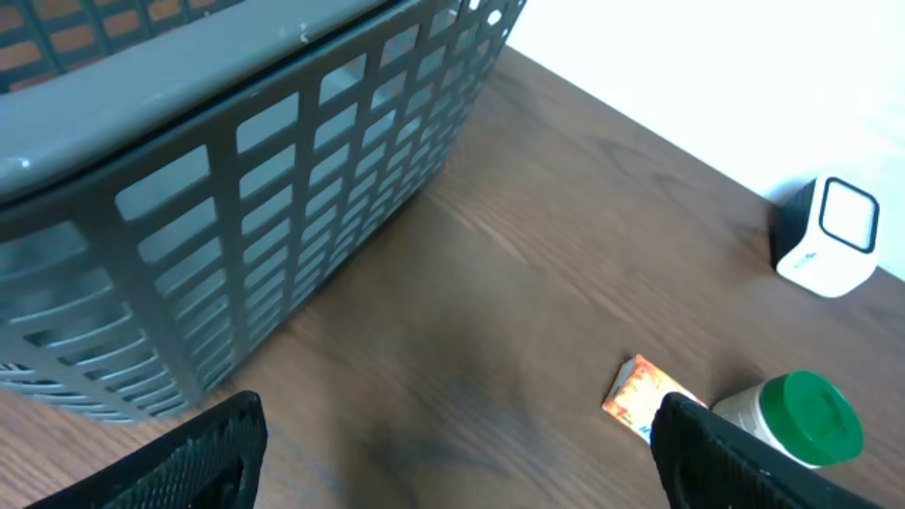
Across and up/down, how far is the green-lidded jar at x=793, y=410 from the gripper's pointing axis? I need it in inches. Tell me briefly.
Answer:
It's 9.6 inches to the right and 6.8 inches down.
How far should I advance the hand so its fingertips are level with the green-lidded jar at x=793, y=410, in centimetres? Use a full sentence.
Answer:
The along-axis distance from the fingertips to the green-lidded jar at x=793, y=410 works out to 17.6 centimetres.
